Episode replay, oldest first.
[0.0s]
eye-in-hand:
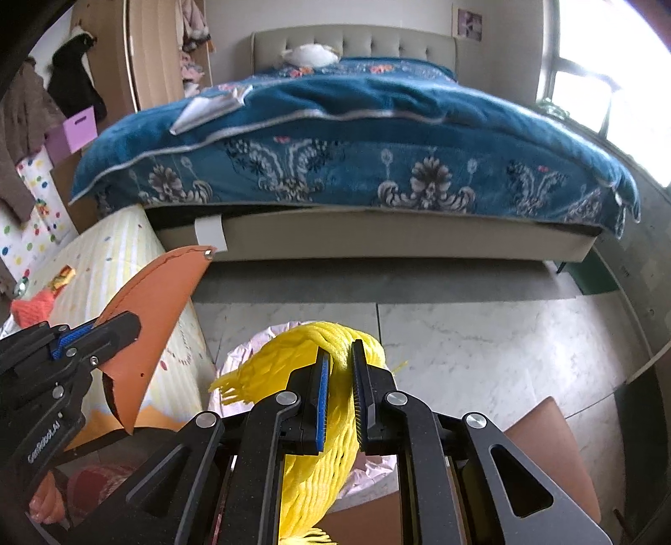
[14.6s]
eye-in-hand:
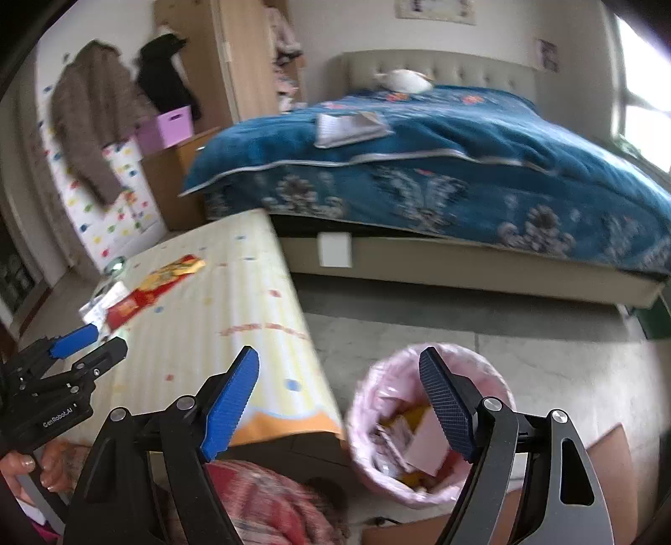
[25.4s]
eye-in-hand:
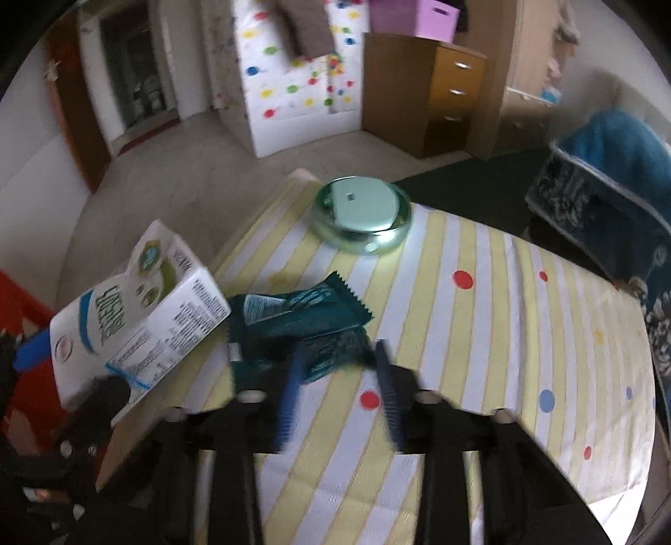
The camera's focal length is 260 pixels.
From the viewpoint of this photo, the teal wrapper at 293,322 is 4.9 in away.
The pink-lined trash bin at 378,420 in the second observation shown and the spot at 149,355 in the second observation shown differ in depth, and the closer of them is the spot at 149,355 in the second observation shown.
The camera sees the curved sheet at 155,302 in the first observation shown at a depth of 4.9 in.
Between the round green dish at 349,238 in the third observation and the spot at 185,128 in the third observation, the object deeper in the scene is the spot at 185,128 in the third observation.
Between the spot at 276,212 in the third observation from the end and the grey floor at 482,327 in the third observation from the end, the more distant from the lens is the grey floor at 482,327 in the third observation from the end.
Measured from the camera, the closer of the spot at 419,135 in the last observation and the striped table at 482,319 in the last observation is the striped table at 482,319 in the last observation.
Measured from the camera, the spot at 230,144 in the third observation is 48.5 in away.
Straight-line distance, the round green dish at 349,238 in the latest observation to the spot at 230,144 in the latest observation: 57.9 in.
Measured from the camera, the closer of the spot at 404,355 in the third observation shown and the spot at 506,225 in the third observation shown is the spot at 404,355 in the third observation shown.
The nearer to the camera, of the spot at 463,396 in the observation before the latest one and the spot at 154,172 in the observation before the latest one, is the spot at 463,396 in the observation before the latest one.
